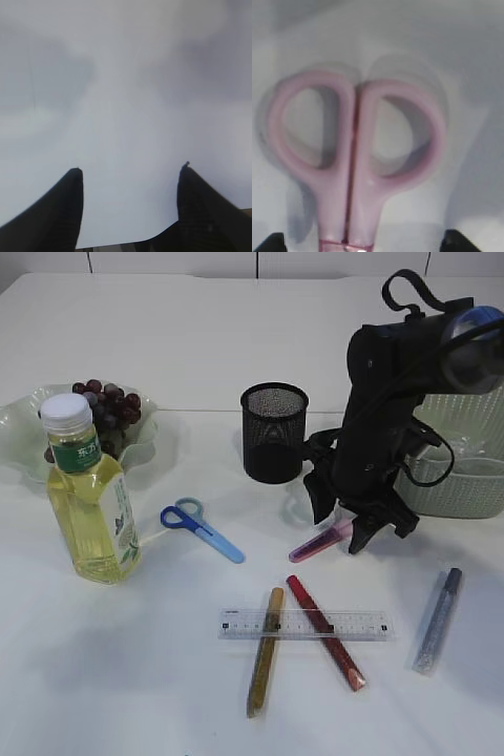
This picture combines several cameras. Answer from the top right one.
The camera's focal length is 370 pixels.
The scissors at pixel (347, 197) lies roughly 1.9 centimeters from the fingertips.
